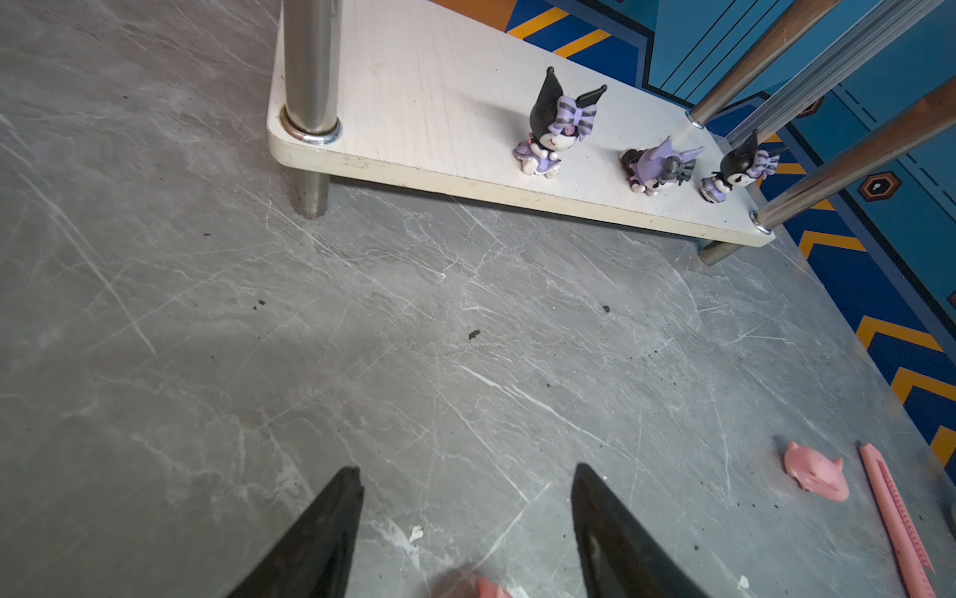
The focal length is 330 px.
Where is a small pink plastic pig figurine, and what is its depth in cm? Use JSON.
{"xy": [818, 472], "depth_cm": 29.0}
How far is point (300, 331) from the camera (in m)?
0.20
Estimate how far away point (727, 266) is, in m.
0.44
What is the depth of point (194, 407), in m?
0.16
